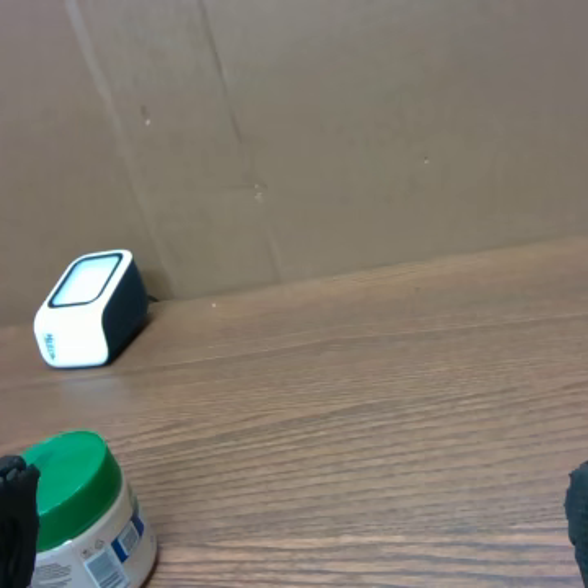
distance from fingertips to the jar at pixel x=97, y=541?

23 cm.

